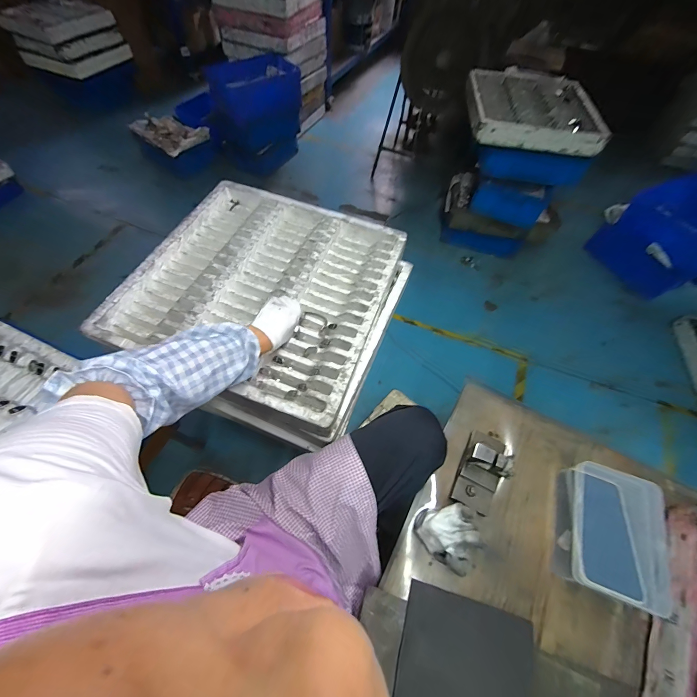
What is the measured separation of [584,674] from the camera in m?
0.438

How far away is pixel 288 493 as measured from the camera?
19.87 inches

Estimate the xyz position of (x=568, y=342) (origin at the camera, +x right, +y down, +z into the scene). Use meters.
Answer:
(1.187, -0.034, 1.687)

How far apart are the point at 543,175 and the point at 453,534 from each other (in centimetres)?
185.9

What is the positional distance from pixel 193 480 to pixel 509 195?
2.011m

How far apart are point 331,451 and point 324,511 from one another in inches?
3.58

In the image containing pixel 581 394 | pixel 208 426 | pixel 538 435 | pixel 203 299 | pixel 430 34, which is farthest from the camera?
pixel 430 34

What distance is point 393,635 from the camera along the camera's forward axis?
0.450m

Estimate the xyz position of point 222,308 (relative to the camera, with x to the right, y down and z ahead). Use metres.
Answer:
(-0.285, -0.092, 0.708)

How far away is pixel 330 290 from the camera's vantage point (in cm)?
74.5

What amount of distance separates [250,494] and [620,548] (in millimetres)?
570

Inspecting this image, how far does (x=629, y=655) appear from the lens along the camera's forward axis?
0.460 metres

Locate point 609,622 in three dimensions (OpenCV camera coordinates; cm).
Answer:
(41.3, 43.2, 49.2)

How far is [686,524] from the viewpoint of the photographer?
0.500 m

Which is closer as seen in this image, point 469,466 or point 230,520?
point 230,520

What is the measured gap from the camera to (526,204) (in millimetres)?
1738

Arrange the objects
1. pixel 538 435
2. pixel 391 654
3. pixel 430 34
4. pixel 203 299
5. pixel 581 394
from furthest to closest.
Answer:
1. pixel 430 34
2. pixel 581 394
3. pixel 203 299
4. pixel 538 435
5. pixel 391 654

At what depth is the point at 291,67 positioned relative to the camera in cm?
213.9

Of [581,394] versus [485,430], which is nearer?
[485,430]

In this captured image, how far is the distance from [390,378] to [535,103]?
1542 millimetres

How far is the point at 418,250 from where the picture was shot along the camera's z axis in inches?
73.38

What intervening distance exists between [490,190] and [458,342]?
0.890 metres

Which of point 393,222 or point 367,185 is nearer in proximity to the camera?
point 393,222
